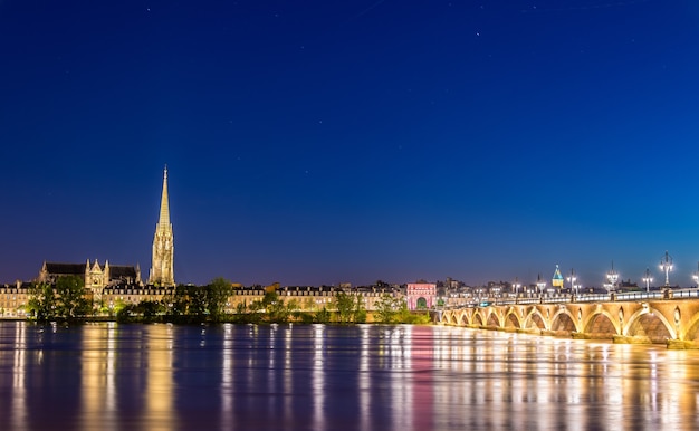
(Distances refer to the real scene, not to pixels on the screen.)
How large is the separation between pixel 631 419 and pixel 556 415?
227cm

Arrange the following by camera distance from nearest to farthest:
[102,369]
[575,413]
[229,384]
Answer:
[575,413]
[229,384]
[102,369]

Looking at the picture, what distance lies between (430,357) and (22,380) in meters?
28.5

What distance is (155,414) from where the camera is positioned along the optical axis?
106ft

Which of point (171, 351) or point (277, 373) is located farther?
point (171, 351)

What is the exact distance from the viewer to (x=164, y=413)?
1286 inches

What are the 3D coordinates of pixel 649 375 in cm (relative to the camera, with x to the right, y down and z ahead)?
(1405, 751, 4694)

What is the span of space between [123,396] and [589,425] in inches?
698

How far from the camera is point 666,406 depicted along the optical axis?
3419 cm

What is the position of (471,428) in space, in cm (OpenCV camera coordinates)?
(353, 614, 2891)

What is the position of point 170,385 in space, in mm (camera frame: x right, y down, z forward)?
(-7776, 7388, 43469)

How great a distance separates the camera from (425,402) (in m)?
36.0

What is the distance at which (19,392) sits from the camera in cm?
4019

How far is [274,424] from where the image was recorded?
30109 millimetres

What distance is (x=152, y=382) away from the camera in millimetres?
45000

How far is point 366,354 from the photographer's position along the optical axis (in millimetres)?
73688

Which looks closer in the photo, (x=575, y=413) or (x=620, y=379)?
(x=575, y=413)

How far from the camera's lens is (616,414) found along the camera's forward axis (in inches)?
1256

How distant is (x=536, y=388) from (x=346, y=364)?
20.9 metres

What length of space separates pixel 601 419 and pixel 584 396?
22.3 feet

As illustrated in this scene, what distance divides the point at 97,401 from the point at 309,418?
917 cm

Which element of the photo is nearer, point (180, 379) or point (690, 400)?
point (690, 400)

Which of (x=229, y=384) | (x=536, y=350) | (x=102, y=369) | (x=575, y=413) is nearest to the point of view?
(x=575, y=413)
